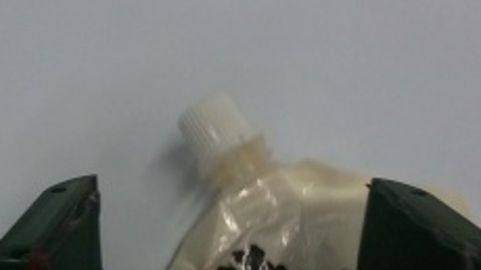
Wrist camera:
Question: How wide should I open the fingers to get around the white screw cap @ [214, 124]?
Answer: approx. 1.6 centimetres

